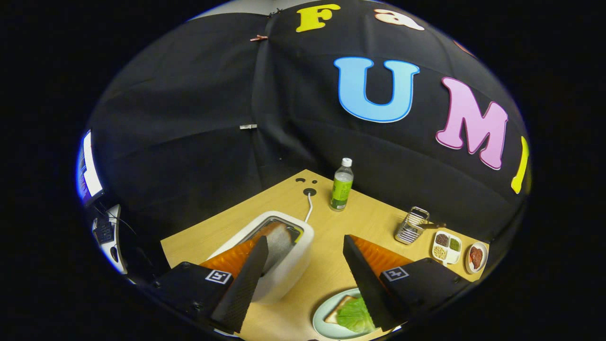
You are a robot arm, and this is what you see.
(1) I'm checking: the surface at (x=222, y=126) further than 120 cm from the camera? (Y/N)
Solution: N
(2) Distance of the surface at (x=262, y=69) from the lens? Measure in centimetres. Leave out the unit.
Solution: 62.4
(3) Say how far the table at (x=327, y=270) is from the surface at (x=340, y=245). Measure in centimetres. Leave out the unit.
Solution: 10.0
(4) Compute the depth of the table at (x=327, y=270) in camera coordinates. Measure in centimetres. Leave out the unit.
Solution: 32.7
(5) What's the camera-distance offset of the surface at (x=417, y=105) beyond the surface at (x=245, y=276)? Measure in centimetres. Leave out the unit.
Solution: 30.8
(6) Tell me the distance from the camera to the surface at (x=301, y=129). Measure in centimetres. Leave out the unit.
Solution: 75.4
(7) how far away is the surface at (x=373, y=266) from the camera in this shot
Measure in centimetres. Leave out the unit.
Solution: 8.3
(8) Roughly how far is the surface at (x=245, y=276) from the surface at (x=373, y=266) in the actual scene? Measure in centimetres. Leave out the unit.
Solution: 8.6
